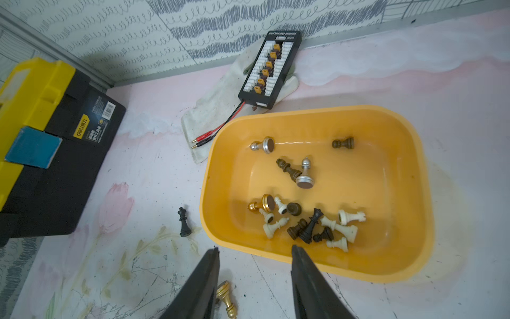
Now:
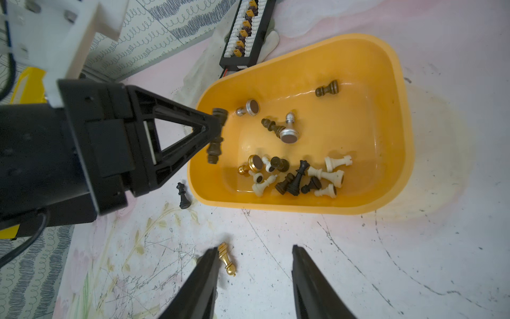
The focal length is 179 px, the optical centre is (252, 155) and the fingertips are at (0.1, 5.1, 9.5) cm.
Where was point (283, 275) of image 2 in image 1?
out of view
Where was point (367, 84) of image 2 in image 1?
[382, 147]
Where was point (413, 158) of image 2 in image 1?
[433, 237]
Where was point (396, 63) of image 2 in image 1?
[418, 143]
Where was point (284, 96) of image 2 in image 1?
[301, 141]
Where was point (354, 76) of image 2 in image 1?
[371, 138]
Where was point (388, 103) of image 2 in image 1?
[404, 173]
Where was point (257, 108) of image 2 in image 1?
[273, 147]
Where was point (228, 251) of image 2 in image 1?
[230, 291]
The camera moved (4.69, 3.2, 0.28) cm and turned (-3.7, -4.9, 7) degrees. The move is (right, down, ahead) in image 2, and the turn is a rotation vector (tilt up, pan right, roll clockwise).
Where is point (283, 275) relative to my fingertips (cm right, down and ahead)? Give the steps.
Same point in image 1: out of view, so can't triangulate
Estimated depth ≈ 22.2 cm
Right of the camera ≈ 3.8 cm
Down from the camera ≈ 13.8 cm
Offset = (right, down, depth) - fingertips = (3.8, 13.8, 22.2) - (0.1, 5.1, 9.5) = (3.7, 8.7, 12.7) cm
Between the fingers? no
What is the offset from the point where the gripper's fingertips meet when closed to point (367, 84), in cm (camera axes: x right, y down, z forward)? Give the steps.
Same point in image 1: (382, 147)
Lens distortion: small
Corrected for the turn = (382, 147) rotated by (3.7, 4.9, -7) degrees = (405, 116)
Shift in x = 405 - 367 = 38 px
Pixels from centre = 405 - 252 = 153 px
Depth = (focal length × move right - pixels from centre × move ahead) / shift = (179 × 4.69 - 153 × 0.28) / 38 = (839.51 - 42.84) / 38 = 796.67 / 38 = 21.0 cm
Right of the camera ≈ 13.6 cm
Down from the camera ≈ -7.8 cm
Offset = (right, down, depth) - fingertips = (13.6, -7.8, 21.0) - (0.1, 5.1, 9.5) = (13.5, -12.9, 11.5) cm
Between the fingers? no
